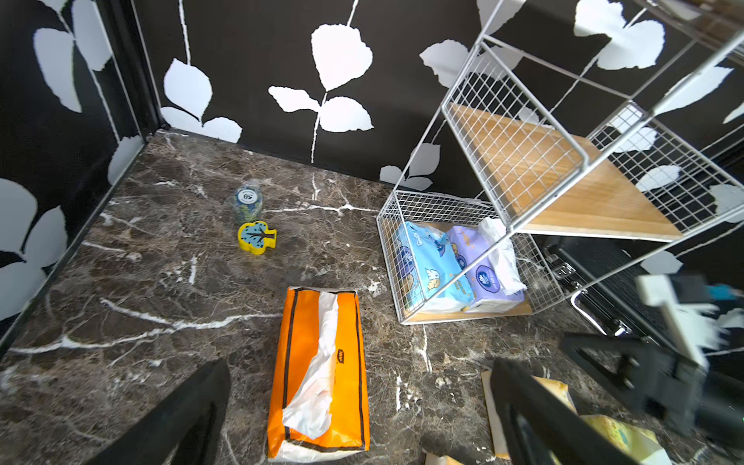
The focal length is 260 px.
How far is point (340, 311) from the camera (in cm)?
30.5
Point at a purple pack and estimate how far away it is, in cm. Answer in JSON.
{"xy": [469, 243], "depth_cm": 45.9}
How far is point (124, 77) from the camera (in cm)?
40.3
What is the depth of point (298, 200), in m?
0.48
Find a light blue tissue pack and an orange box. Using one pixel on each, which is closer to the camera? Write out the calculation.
Light blue tissue pack: at (430, 247), depth ≈ 43.0 cm
Orange box: at (345, 440), depth ≈ 24.4 cm
Comparison: 24.4 < 43.0
Closer to the camera: orange box
